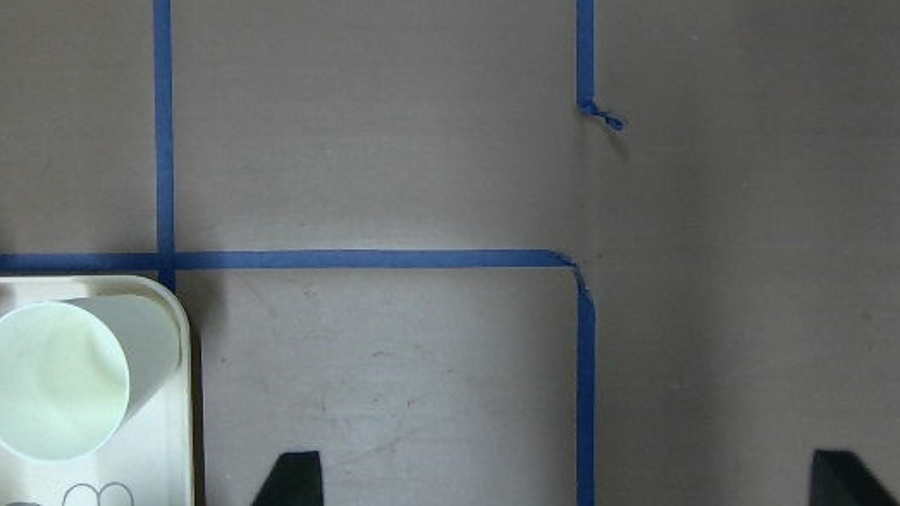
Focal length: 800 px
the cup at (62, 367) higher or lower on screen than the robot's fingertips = higher
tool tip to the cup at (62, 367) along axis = 274 millimeters
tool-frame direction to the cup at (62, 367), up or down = down
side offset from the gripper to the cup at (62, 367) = left by 265 millimeters
